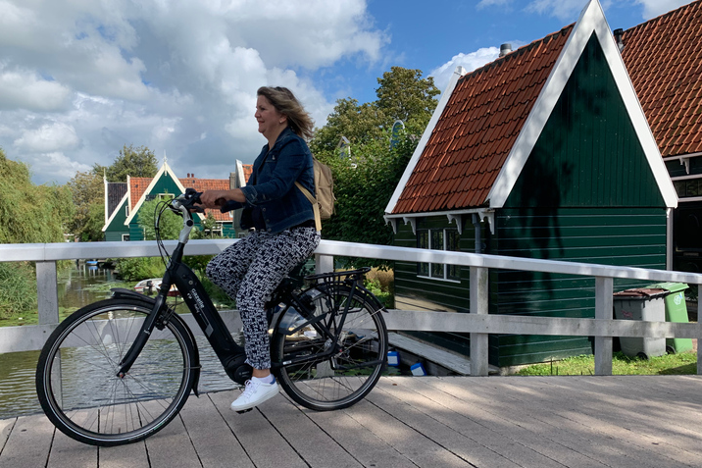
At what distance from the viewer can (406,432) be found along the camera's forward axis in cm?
278

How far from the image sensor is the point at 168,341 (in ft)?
9.07

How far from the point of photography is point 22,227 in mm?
20901

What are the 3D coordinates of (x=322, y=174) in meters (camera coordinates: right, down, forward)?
(-0.16, -0.32, 3.05)

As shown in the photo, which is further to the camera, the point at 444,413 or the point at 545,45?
the point at 545,45

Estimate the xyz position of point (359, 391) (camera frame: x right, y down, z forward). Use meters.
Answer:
(0.05, 0.90, 3.24)

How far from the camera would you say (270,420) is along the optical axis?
2.92 m

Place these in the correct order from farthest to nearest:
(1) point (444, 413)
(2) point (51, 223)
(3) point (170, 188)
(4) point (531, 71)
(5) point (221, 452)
(3) point (170, 188) > (2) point (51, 223) > (4) point (531, 71) > (1) point (444, 413) > (5) point (221, 452)

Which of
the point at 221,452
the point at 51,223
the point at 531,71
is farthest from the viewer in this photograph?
the point at 51,223

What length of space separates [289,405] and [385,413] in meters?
0.54

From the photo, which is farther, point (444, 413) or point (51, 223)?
point (51, 223)

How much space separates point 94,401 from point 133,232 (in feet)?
142

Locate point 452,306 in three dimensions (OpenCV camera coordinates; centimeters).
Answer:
(209, 150, 1174)

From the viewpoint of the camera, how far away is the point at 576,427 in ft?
9.81

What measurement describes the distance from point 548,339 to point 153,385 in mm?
9404

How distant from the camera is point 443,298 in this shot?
12.0 m

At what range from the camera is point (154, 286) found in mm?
2870

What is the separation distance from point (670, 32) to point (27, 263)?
19341mm

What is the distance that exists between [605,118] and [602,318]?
7.68 m

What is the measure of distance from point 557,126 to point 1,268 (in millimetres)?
14663

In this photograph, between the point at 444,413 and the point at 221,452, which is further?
the point at 444,413

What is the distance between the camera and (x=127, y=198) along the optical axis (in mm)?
46009

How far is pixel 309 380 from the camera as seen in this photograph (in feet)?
10.8
